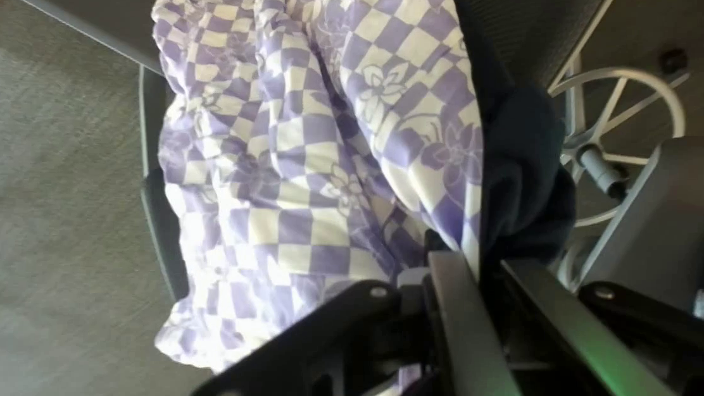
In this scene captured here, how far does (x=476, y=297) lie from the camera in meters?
0.11

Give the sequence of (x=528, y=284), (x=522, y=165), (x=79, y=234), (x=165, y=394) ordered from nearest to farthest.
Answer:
(x=528, y=284) < (x=522, y=165) < (x=79, y=234) < (x=165, y=394)

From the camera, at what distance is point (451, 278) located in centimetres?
12.2

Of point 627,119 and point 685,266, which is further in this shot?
point 627,119

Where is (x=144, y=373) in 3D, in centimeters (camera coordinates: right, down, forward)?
(-103.3, 87.6, 237.1)

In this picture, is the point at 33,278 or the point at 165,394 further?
the point at 165,394

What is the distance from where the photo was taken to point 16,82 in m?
1.49

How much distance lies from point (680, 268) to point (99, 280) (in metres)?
2.07

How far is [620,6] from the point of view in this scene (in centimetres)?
129.5

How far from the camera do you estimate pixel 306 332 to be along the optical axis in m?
0.10

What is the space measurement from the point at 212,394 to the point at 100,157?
1.81 metres

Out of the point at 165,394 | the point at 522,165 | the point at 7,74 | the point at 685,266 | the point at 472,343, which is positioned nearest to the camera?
the point at 472,343

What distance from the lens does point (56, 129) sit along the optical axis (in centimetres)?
160.1

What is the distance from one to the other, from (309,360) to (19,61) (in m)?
1.74

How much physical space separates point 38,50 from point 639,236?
165.8 centimetres

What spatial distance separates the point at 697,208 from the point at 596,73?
0.60 metres

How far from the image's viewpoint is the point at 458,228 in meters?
0.14

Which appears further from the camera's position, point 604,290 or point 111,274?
point 111,274

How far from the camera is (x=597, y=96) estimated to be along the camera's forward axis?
4.713 ft

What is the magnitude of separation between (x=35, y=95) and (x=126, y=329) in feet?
3.79

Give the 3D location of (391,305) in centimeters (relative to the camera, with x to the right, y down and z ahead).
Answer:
(1.0, 2.7, 11.5)

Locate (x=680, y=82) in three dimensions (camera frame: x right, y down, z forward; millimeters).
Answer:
(1014, -357, 1386)

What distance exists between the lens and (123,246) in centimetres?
192.4
